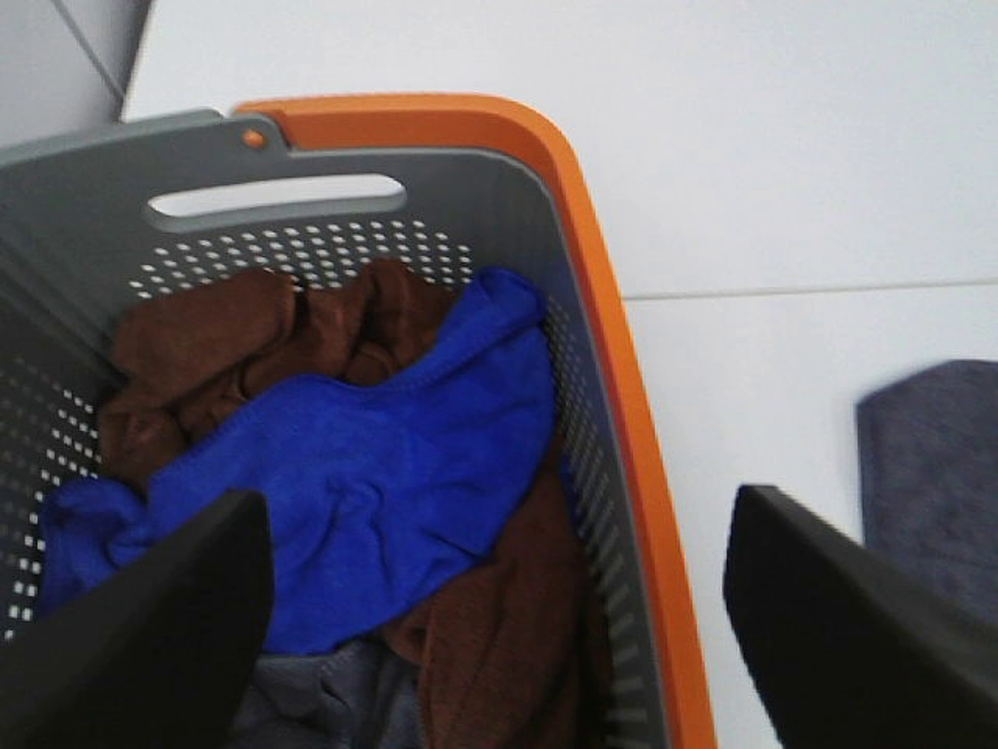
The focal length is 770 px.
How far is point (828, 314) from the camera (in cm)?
48.1
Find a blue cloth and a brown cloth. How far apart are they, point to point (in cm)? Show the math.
Blue cloth: at (393, 482), depth ≈ 37.1 cm
Brown cloth: at (203, 350), depth ≈ 38.6 cm
Difference across the image ≈ 11.6 cm
Depth difference = 38.6 - 37.1 = 1.5 cm
Distance = √(difference across the image² + depth difference²) = √(11.6² + 1.5²) = 11.7 cm
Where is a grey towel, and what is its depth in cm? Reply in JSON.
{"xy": [930, 425], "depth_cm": 44.4}
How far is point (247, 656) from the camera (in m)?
0.111
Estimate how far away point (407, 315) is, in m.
0.400
